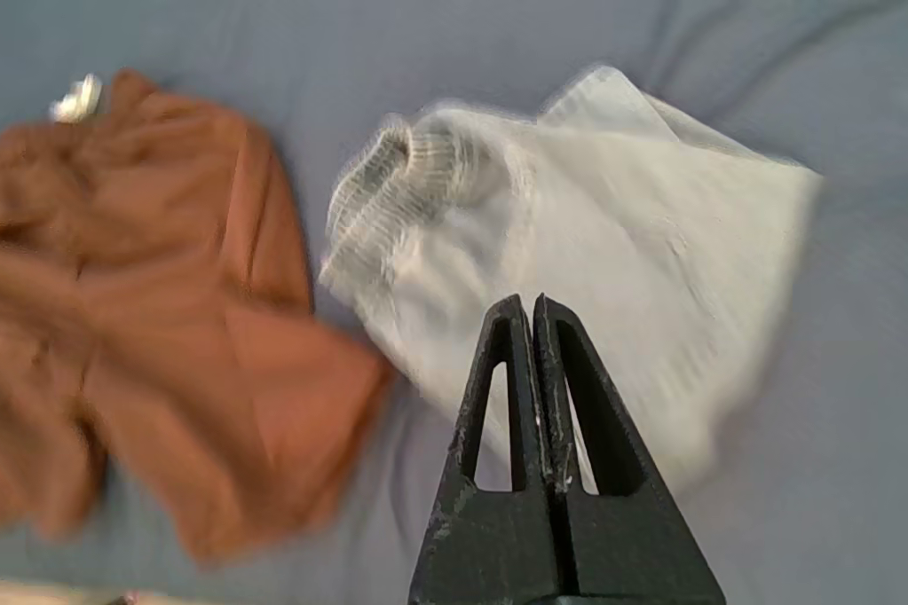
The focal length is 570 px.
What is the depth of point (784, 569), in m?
0.44
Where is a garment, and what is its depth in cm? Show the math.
Location: (119, 338)
Edge pixels: (37, 125), (216, 559)
Span in the image = √((216 − 37)² + (559 − 125)²) = 469 px
True span ≈ 45.0 cm
Depth = focal length × true span ÷ span in the image = 570 × 45.0 ÷ 469 = 54.7 cm
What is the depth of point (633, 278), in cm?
37.0
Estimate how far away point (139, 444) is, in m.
0.52
